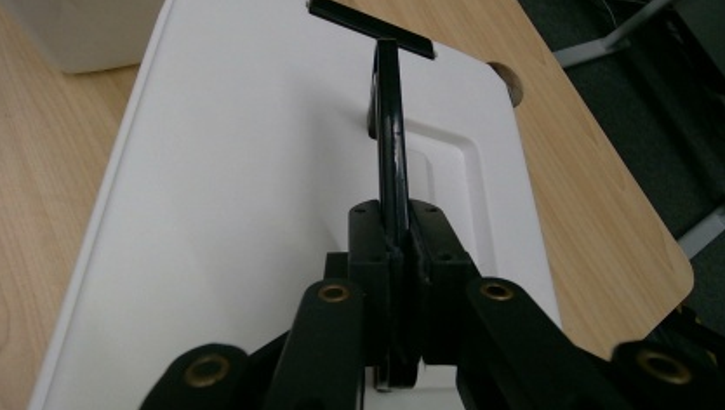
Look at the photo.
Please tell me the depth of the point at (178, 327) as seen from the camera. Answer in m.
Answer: Its depth is about 0.103 metres.
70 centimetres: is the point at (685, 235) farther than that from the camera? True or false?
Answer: True.
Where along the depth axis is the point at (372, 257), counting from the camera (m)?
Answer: It's roughly 0.081 metres from the lens.
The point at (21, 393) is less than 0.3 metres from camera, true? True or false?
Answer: True.
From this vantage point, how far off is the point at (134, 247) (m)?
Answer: 0.109 metres, roughly.
